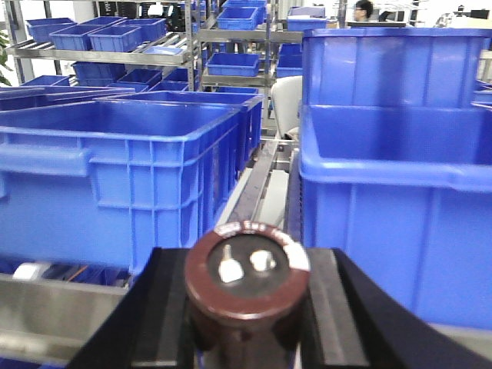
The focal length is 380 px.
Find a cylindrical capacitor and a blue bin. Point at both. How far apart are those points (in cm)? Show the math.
Cylindrical capacitor: pixel (247, 270), depth ≈ 8.7 cm
Blue bin: pixel (381, 67), depth ≈ 71.3 cm
Offset across the image ≈ 32.9 cm
Depth offset = 71.3 - 8.7 = 62.6 cm
Distance = √(offset across the image² + depth offset²) = √(32.9² + 62.6²) = 70.7 cm
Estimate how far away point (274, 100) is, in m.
1.822
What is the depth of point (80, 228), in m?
0.437
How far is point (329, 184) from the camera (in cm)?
33.6
